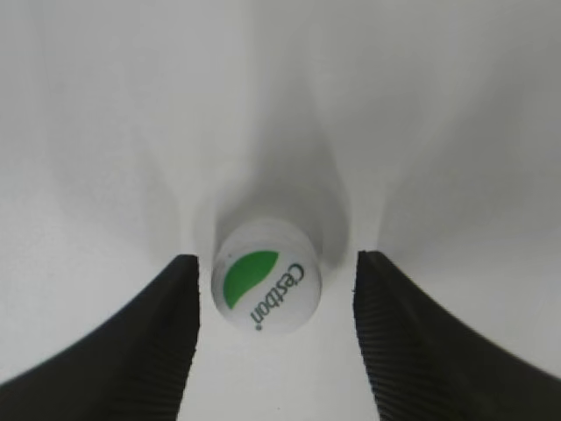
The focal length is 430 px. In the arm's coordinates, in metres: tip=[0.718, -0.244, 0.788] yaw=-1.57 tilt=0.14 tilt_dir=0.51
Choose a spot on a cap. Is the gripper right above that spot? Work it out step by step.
Cap: at (266, 288)
Spot straight below the gripper: (278, 285)
Gap right in the image ≈ -0.004 m
Gap up in the image ≈ 0.001 m
Image right, in the arm's axes = (cos(yaw), sin(yaw)) = (cos(-1.57), sin(-1.57)) = (0.001, -1.000)
Image up, in the arm's axes = (-sin(yaw), cos(yaw)) = (1.000, 0.001)
Move = gap right × image right + gap up × image up = -0.004 × (0.001, -1.000) + 0.001 × (1.000, 0.001) = (0.001, 0.004) m
New position = tip + move = (0.718, -0.244) + (0.001, 0.004) = (0.719, -0.240) m
Length of the move = √(0.001² + 0.004²) = 0.004 m
Lined up (within 0.02 m)? 0.004 < 0.02, so yes
